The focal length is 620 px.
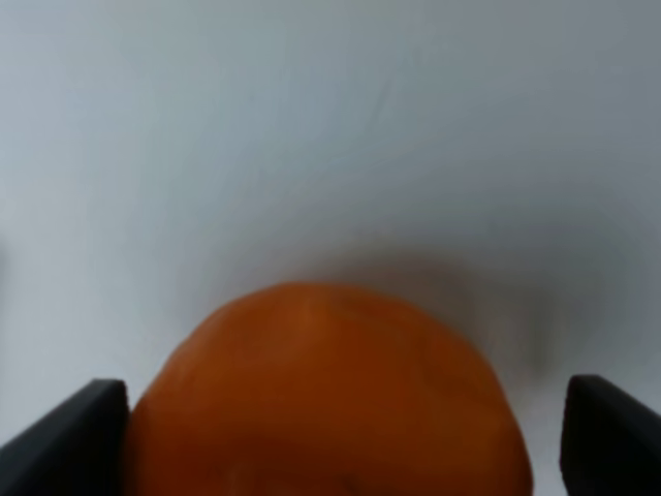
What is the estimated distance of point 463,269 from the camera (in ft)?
0.452

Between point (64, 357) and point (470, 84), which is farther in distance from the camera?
point (64, 357)

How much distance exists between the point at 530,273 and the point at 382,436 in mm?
64

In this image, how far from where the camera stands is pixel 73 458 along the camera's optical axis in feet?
0.300

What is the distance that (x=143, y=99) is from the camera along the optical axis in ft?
0.448

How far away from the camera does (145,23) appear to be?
5.21 inches

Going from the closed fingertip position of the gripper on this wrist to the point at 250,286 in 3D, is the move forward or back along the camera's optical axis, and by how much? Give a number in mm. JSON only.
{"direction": "forward", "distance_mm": 25}

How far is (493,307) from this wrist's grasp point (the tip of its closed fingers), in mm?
42

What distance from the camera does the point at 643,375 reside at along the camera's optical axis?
14.0 centimetres

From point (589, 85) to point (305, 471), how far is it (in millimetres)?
93

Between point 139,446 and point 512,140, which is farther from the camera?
point 512,140

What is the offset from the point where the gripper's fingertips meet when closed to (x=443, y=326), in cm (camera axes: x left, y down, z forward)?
(-1.9, -1.5, 1.2)

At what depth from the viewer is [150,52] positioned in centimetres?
13.4

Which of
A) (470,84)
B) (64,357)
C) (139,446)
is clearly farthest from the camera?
(64,357)

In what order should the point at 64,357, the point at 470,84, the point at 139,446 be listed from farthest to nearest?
the point at 64,357 > the point at 470,84 > the point at 139,446

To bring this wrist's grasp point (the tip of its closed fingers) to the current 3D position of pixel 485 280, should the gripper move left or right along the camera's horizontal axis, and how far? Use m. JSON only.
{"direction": "right", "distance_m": 0.030}

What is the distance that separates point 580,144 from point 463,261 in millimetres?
34

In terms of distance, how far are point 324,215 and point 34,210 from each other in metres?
0.068

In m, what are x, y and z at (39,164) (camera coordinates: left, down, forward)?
(0.066, -0.020, 0.143)

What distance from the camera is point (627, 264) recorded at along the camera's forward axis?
0.440 ft

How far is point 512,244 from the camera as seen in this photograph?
136mm

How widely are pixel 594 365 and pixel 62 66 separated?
0.440 ft

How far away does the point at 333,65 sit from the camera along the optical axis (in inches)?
5.12

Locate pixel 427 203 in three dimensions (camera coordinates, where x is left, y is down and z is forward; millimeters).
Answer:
(-21, -11, 135)

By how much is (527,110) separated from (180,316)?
0.296 feet

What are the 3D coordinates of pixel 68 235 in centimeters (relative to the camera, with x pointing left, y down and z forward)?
(6.1, -0.4, 14.6)

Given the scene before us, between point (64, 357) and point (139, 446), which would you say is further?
point (64, 357)
